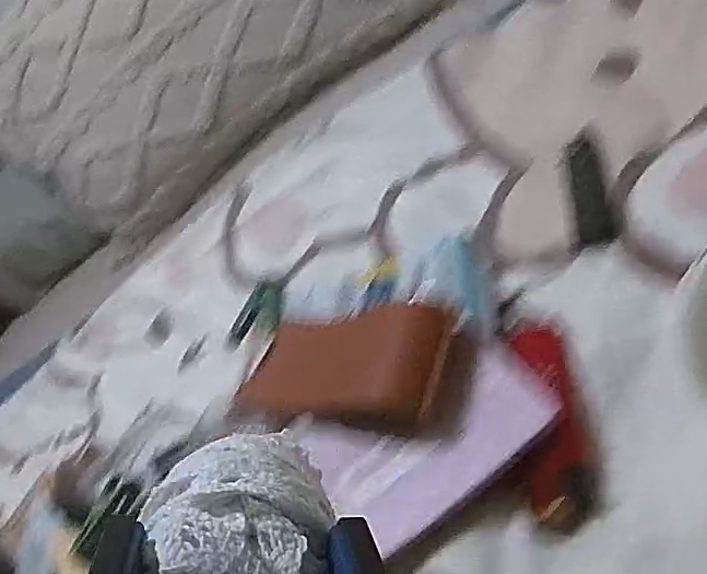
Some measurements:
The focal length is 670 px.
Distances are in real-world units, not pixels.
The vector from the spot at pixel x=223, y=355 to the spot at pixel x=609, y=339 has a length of 26.3 centimetres.
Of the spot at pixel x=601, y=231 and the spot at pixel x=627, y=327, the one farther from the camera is the spot at pixel x=601, y=231.
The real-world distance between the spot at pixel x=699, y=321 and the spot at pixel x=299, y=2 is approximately 64.2 centimetres.
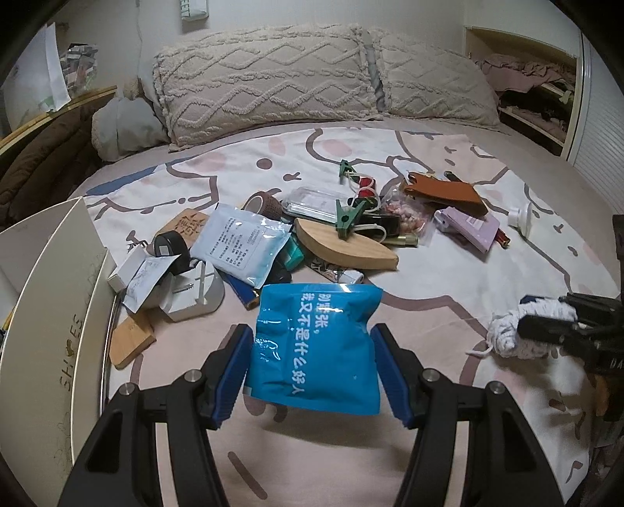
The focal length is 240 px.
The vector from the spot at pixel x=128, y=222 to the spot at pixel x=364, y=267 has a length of 35.0 centimetres.
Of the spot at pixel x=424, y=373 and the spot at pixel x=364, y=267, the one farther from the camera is the spot at pixel x=364, y=267.
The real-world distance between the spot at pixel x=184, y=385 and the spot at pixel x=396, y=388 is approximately 7.6 centimetres.
